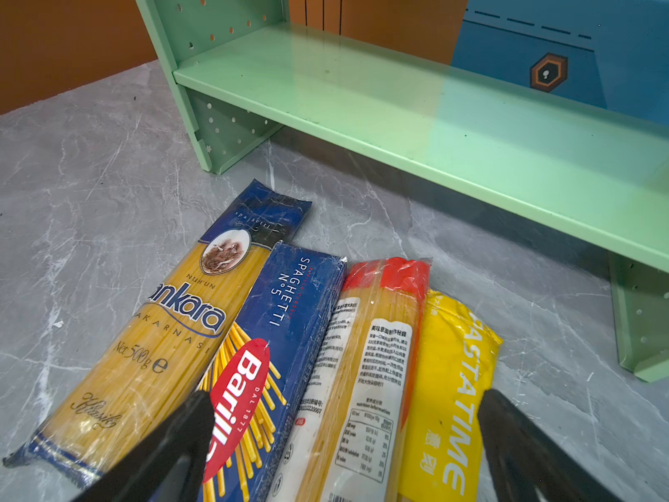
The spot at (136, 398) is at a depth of 20.1 cm.
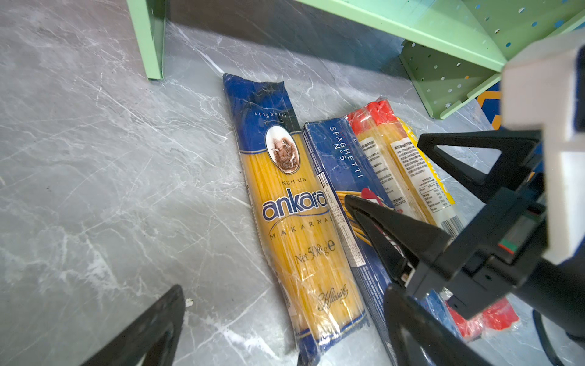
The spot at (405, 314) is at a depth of 8.0 cm.
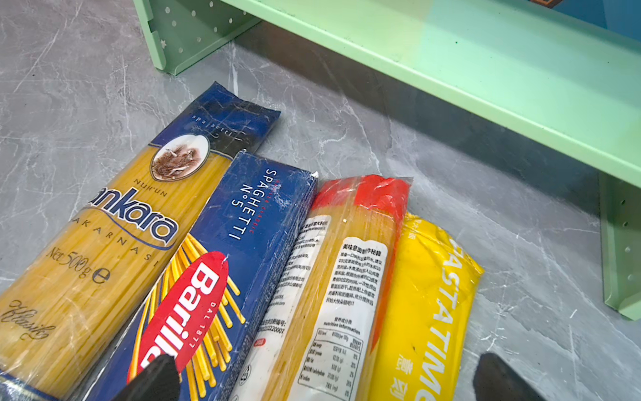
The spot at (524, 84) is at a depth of 21.9 cm.
